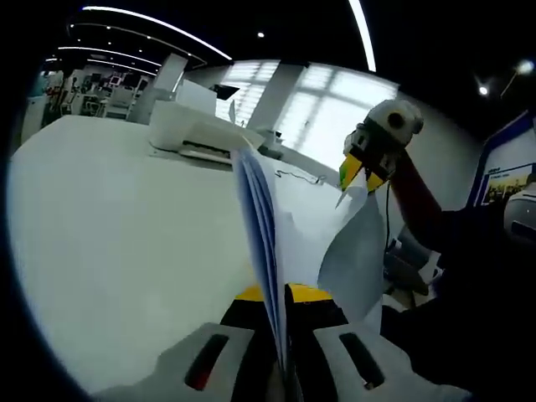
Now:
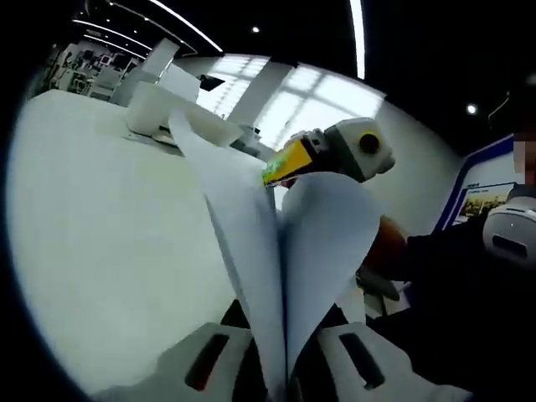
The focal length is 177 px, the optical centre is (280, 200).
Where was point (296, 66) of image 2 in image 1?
[307, 66]
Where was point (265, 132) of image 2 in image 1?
[286, 135]
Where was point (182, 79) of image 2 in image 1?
[197, 93]
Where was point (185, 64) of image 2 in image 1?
[196, 76]
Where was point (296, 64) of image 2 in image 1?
[307, 63]
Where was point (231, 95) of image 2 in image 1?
[247, 101]
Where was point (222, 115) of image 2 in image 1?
[242, 122]
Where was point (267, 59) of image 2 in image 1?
[277, 62]
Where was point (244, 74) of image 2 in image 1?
[257, 80]
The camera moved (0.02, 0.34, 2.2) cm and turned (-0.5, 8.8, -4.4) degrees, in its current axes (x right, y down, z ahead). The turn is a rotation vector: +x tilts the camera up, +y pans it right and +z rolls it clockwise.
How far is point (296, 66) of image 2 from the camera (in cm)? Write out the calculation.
Same point in image 1: (307, 66)
Lens distortion: too large to triangulate
Estimated depth ≈ 262.7 cm
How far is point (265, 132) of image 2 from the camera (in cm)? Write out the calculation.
Same point in image 1: (286, 135)
Lens distortion: small
Corrected for the turn = (286, 135) rotated by (0.5, -8.8, 4.4) degrees = (264, 133)
Disparity in x = 264 − 265 = -1 px, too small to triangulate
Estimated depth ≈ 283.3 cm
